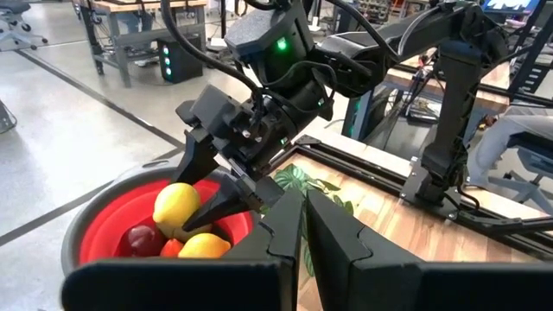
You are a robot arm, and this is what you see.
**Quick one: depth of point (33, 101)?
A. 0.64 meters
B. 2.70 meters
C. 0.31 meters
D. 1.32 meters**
B

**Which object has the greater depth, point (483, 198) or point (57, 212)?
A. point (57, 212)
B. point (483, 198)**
A

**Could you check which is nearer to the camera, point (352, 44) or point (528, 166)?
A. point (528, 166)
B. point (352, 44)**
B

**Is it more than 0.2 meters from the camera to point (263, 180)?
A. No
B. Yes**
B

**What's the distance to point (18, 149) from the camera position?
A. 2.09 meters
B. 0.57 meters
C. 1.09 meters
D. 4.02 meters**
A

